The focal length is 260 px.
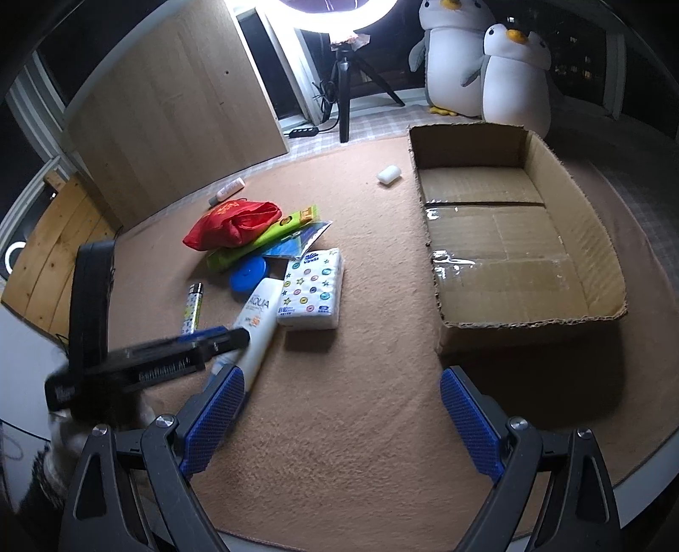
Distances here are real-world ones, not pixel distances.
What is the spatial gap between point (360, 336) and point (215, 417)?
6.44 inches

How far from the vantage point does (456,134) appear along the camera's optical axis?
10.42 inches

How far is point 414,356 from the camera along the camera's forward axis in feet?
0.683

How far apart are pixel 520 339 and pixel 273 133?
507 millimetres

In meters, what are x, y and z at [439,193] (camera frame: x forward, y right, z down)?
(0.281, 0.118, -0.121)

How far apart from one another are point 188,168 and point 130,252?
25.3 cm

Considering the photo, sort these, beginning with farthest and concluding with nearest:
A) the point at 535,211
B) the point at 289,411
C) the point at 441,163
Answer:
the point at 441,163 → the point at 535,211 → the point at 289,411

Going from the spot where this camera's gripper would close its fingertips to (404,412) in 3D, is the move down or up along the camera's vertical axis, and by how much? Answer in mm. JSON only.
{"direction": "down", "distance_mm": 56}

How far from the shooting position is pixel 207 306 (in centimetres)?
30.6

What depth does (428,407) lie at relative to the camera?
184 millimetres

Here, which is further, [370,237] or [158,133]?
[158,133]

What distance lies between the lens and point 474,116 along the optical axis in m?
0.375

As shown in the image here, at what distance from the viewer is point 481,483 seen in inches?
5.47

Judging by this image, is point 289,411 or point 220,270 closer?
point 289,411

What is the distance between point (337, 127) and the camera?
1.530 ft

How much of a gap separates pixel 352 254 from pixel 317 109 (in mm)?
410

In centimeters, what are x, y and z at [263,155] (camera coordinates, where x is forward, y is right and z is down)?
(46.0, -15.7, -28.1)

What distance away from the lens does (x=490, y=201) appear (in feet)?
0.841

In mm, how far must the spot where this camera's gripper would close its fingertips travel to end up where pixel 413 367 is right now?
98

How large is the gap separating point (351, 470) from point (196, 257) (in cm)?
36.5

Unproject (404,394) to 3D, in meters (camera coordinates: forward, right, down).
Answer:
(0.195, 0.051, 0.080)

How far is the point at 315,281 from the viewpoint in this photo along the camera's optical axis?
0.236 meters

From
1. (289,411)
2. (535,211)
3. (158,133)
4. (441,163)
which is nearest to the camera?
(289,411)

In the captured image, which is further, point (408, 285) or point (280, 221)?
point (280, 221)

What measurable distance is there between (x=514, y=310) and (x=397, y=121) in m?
0.422

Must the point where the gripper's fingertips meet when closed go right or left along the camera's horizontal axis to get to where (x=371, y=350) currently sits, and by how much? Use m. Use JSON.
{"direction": "right", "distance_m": 0.025}

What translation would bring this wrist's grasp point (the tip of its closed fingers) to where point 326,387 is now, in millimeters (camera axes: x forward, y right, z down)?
(87, -14, 43)
